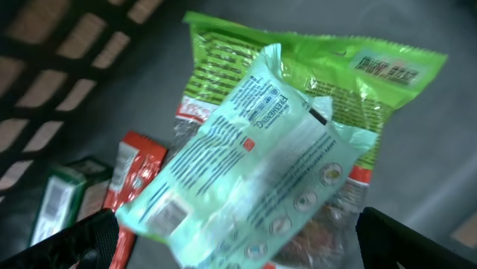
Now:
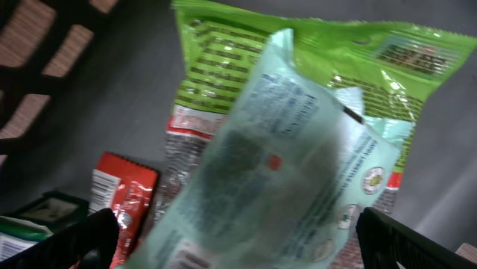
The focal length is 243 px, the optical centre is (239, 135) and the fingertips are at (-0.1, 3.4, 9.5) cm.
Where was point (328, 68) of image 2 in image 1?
[305, 73]
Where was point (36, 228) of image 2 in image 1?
[75, 176]
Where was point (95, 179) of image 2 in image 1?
[120, 150]
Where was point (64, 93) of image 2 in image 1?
[107, 80]
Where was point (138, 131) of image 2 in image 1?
[156, 115]
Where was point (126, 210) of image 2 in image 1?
[139, 176]
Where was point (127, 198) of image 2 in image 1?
[142, 167]
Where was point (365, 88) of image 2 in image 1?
[338, 92]
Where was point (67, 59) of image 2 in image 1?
[110, 55]
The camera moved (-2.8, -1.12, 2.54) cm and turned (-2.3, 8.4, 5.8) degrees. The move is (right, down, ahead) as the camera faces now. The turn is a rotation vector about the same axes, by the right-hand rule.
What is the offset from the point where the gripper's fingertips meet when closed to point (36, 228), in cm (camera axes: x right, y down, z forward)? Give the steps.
Match in image 1: (75, 176)
Lens distortion: small
With the camera's turn undone = (75, 176) rotated by (2.3, -8.4, -5.8) degrees = (24, 190)
Shift in y = 190 - 228 = -38 px
Pixels from centre = 190 - 135 = 55 px
Depth = (focal length * move down - pixels from centre * move ahead) / shift = (243 * (-1.12) - 55 * 2.54) / (-38) = (-272.16 - 139.7) / (-38) = -411.86 / (-38) = 10.8 cm
Right of the camera ≈ -9.2 cm
Down from the camera ≈ 4.2 cm
Offset = (right, down, depth) - fingertips = (-9.2, 4.2, 10.8) - (-0.1, 3.4, 9.5) = (-9.1, 0.8, 1.3) cm
Between the fingers? no
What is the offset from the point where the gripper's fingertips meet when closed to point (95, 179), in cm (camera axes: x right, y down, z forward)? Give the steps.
Match in image 1: (120, 150)
Lens distortion: small
With the camera's turn undone = (120, 150) rotated by (2.3, -8.4, -5.8) degrees = (74, 156)
Shift in y = 156 - 179 = -23 px
Pixels from centre = 156 - 135 = 21 px
Depth = (focal length * move down - pixels from centre * move ahead) / shift = (243 * (-1.12) - 21 * 2.54) / (-23) = (-272.16 - 53.34) / (-23) = -325.5 / (-23) = 14.2 cm
Right of the camera ≈ -8.6 cm
Down from the camera ≈ 2.6 cm
Offset = (right, down, depth) - fingertips = (-8.6, 2.6, 14.2) - (-0.1, 3.4, 9.5) = (-8.5, -0.8, 4.7) cm
Between the fingers? no
